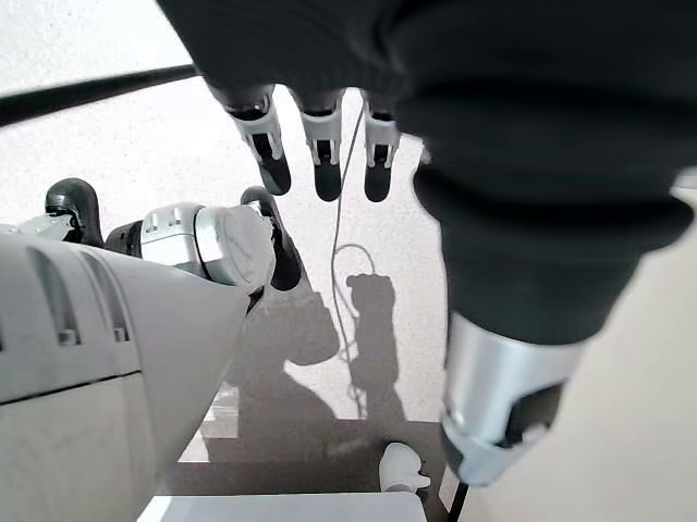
What's the range from the camera to the spot at (381, 291) in m? Number only.
0.665
What's the range from the camera to the spot at (86, 67) in m? Number only.
0.523
What's the range from the camera to the spot at (688, 245) in m? Number only.
0.418
